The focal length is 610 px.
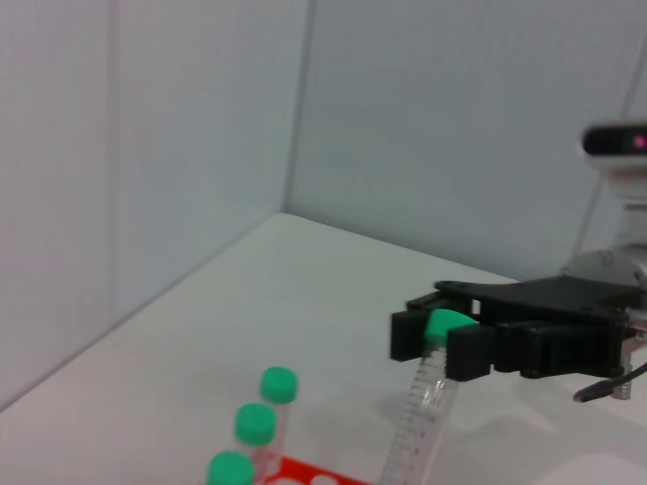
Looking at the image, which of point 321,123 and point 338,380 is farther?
point 321,123

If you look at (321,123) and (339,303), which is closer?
(339,303)

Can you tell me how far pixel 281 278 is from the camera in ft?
2.27

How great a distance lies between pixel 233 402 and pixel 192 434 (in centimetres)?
4.7

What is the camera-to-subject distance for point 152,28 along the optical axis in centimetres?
47.4

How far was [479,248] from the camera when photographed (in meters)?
0.81

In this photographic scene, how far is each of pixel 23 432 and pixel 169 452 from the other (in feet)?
0.33

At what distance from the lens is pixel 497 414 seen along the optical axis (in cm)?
54.1

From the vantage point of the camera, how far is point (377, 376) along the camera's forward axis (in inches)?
22.03

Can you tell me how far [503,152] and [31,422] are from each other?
58.8 cm

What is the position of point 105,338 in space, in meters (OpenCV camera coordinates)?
(-0.183, 0.081, 0.537)

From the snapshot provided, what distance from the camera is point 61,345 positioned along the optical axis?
0.49 meters

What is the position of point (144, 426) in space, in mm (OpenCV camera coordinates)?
(-126, 133, 453)

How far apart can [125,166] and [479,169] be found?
1.491 feet

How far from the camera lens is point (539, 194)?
0.76 metres

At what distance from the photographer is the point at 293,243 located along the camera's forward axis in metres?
0.78

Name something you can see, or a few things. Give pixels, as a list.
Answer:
- slender clear green-capped test tube [423, 414]

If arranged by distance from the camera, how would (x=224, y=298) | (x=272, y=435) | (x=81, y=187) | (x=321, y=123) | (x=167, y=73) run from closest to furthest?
1. (x=272, y=435)
2. (x=81, y=187)
3. (x=167, y=73)
4. (x=224, y=298)
5. (x=321, y=123)
